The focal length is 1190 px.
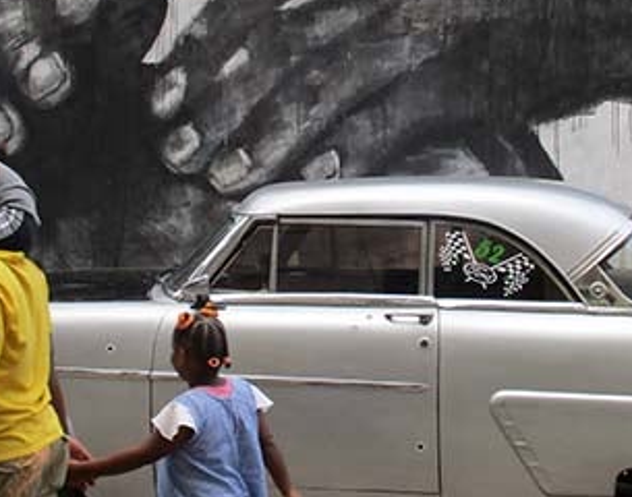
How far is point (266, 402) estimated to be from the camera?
3731 millimetres

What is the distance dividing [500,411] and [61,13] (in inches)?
176

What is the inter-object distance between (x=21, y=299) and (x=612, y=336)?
2546 mm

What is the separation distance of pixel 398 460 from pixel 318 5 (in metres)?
3.70

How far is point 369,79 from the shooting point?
25.0 feet

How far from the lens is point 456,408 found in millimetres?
4809

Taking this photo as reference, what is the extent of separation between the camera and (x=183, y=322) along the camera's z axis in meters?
3.58

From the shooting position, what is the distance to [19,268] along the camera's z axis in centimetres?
318

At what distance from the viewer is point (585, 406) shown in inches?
186

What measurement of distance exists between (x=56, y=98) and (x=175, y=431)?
15.8 feet

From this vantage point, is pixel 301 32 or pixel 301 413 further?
pixel 301 32

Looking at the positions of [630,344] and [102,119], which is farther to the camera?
[102,119]

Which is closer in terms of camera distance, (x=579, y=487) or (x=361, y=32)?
(x=579, y=487)

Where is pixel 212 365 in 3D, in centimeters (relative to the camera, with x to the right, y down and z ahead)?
(-31, 35, 356)

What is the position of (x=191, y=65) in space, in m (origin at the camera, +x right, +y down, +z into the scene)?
(-0.82, -1.20, 7.74)

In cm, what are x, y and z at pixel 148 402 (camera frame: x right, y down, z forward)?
(-70, 64, 498)

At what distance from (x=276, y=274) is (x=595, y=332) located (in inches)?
52.2

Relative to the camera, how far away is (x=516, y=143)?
7.55 meters

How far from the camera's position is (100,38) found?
25.6 feet

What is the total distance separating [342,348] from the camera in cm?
487

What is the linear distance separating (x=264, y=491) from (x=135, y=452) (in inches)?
17.4
